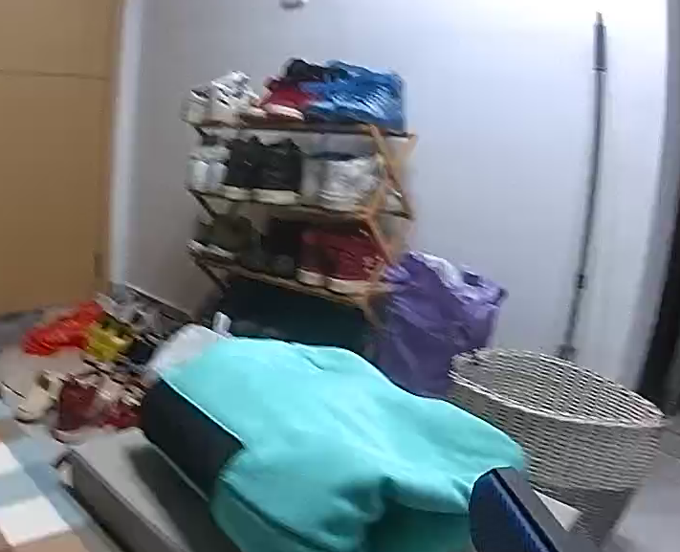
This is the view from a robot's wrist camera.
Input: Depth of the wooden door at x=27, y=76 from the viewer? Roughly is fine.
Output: ~6 ft.
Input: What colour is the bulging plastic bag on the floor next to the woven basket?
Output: Purple
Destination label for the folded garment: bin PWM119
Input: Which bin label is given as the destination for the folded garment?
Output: The folded garment should go to bin PWM119.
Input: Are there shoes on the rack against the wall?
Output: Yes, there are several pairs of shoes on the rack.
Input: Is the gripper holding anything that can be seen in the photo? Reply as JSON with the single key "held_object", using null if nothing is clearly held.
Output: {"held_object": null}
